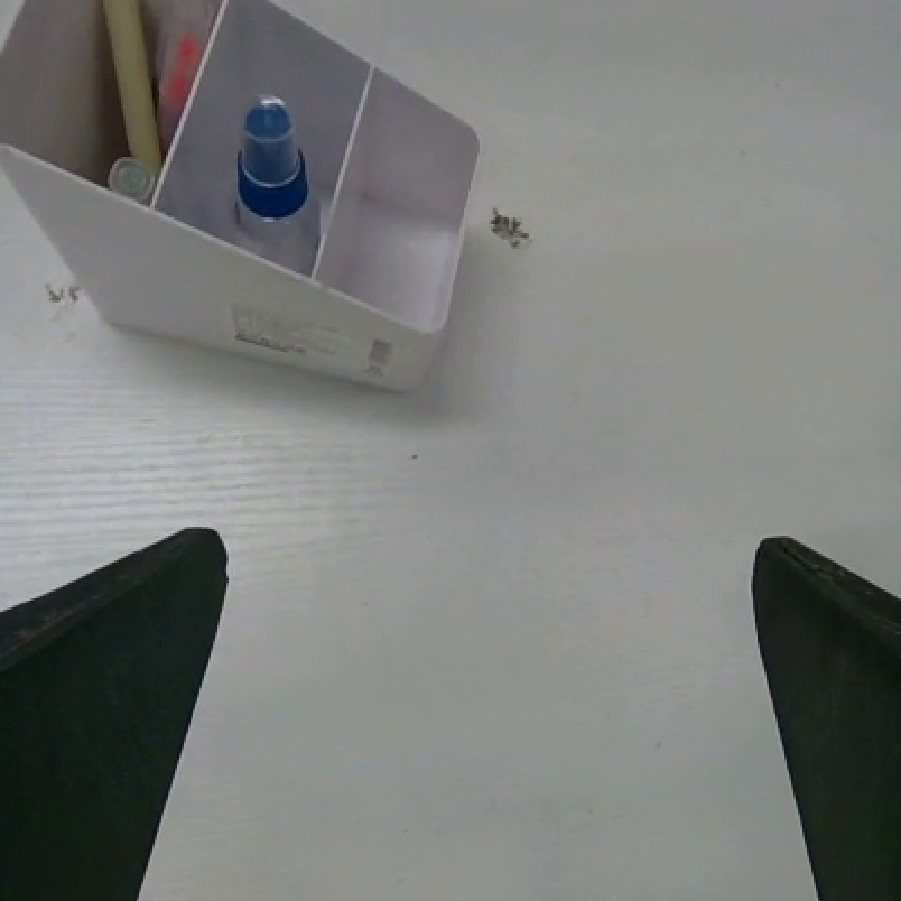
Question: Which is nearer the right edge of the frame, the yellow pen located at x=133, y=81 or the blue-and-white tube located at x=272, y=178?
Answer: the blue-and-white tube

Question: To stop the blue-and-white tube located at x=272, y=178 from being pushed sideways into the yellow pen located at x=133, y=81, which side of the blue-and-white tube located at x=272, y=178 should a stopper go on, left or right, as the camera sees it?
Answer: left

